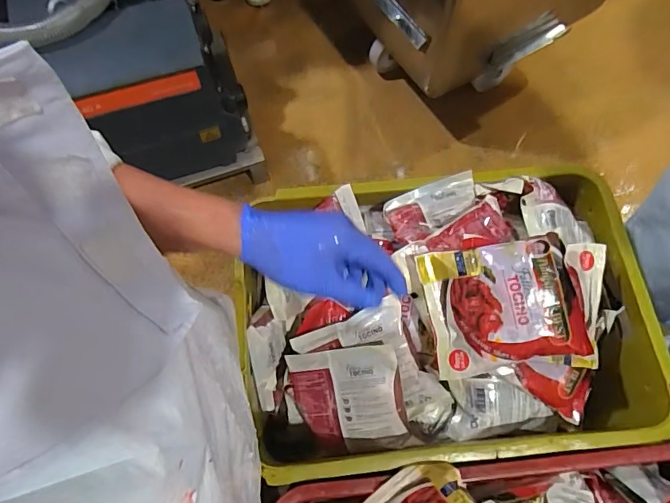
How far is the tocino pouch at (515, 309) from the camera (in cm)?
53.8
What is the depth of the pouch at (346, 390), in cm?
59.4
